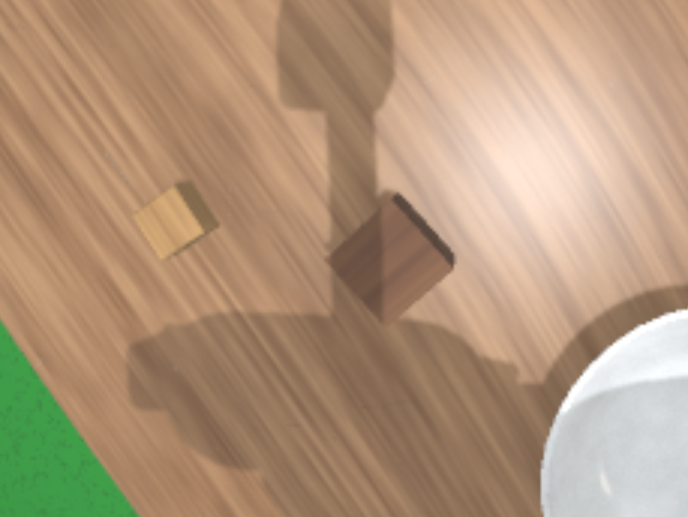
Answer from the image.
Prompt: Camera distance of the cube at (392, 260)? Tell me briefly.
Response: Looks like 12.5in.

Prompt: Distance from the cube at (392, 260) to the block at (175, 220)? Tell me briefly.
Response: Just about 3.8in.

Prompt: What depth would a depth sensor at the camera report for the spot at (518, 476)? Answer in a sentence.
Response: It's 14.2in away.

Prompt: What is the distance between the camera and the spot at (374, 136)? Answer in a sentence.
Response: It's roughly 13.6in from the lens.

Prompt: Find the depth of the block at (175, 220). Tell me briefly.
Response: Roughly 13.4in from the viewpoint.

Prompt: Estimate how far from the lens the spot at (244, 395) is. Answer in a sentence.
Response: Its depth is about 14.8in.

Prompt: i need the depth for the spot at (566, 500)
Answer in a sentence.
Response: That's 13.1in.

